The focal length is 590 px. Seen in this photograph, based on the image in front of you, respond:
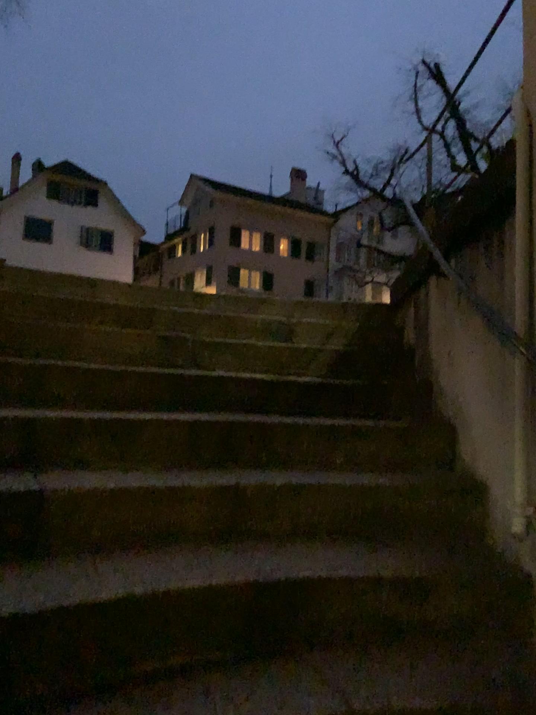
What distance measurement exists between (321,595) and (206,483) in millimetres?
468

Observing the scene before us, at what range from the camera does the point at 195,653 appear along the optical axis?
135 cm

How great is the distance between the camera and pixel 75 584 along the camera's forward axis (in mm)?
1397

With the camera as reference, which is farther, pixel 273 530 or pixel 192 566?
pixel 273 530

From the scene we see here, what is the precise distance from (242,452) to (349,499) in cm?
44

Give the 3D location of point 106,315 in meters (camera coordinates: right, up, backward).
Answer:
(-0.77, 0.16, -2.83)

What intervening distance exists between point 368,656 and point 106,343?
1702 millimetres

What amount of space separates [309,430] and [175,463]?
0.58m

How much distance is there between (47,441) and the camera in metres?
1.87

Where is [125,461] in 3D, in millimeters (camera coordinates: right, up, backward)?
(-457, -360, -1921)

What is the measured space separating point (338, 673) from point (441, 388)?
1299mm

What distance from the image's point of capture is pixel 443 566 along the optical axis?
1712 millimetres

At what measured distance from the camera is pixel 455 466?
2080 millimetres

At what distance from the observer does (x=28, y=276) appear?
298 centimetres

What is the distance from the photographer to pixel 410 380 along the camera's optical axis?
271 centimetres

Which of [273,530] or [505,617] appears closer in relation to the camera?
[505,617]

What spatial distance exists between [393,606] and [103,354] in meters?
1.57

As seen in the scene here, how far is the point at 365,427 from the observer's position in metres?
2.36

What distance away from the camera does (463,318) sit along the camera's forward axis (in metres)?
2.07

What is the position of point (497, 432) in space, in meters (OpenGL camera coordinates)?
(0.70, -0.25, -1.81)
